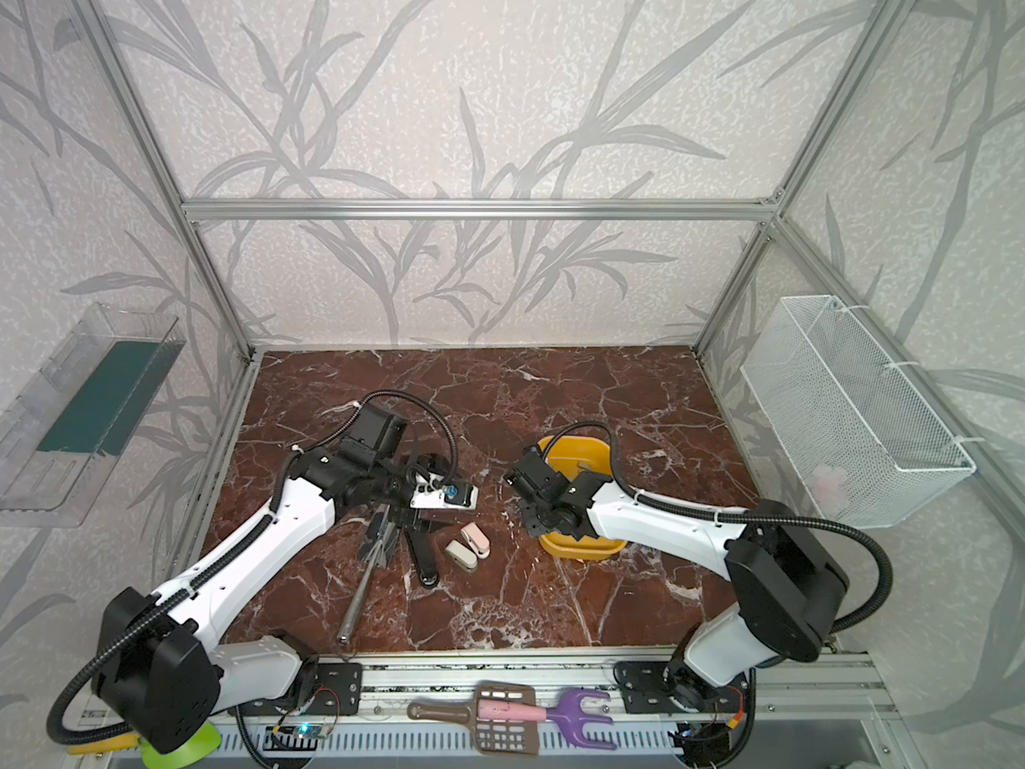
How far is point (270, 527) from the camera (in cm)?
49.0
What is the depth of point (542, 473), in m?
0.705
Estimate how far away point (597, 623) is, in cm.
82.5
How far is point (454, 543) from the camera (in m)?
0.884
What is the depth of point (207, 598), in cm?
42.7
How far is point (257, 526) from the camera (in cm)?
48.7
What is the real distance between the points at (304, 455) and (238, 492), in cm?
49.0
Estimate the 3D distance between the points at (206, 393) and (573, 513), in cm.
88.4
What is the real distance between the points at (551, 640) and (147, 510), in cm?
76.7
